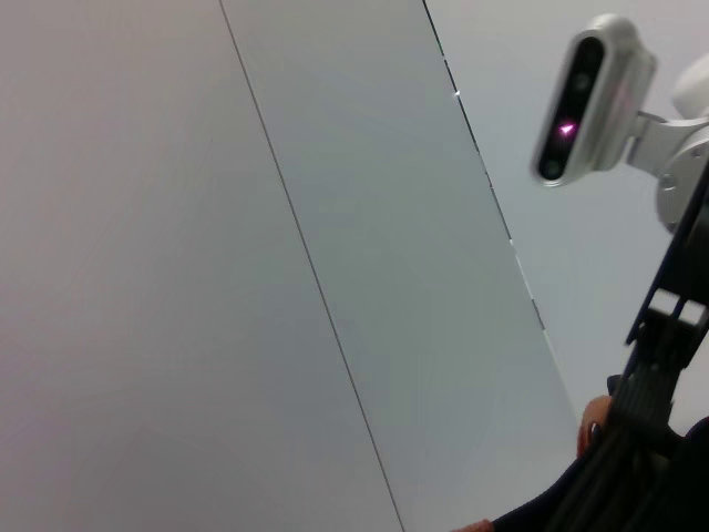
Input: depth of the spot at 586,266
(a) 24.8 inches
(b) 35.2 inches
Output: (b)
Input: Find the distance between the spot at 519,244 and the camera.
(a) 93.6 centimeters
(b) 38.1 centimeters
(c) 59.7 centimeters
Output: (a)
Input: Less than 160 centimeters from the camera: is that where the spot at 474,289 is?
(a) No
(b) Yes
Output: (b)
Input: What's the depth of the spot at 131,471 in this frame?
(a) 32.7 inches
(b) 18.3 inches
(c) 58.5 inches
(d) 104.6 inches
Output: (b)
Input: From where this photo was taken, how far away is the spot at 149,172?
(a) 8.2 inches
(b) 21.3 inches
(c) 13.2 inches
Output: (b)
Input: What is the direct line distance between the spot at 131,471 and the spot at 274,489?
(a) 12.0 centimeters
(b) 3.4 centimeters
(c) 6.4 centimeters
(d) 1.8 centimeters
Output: (a)
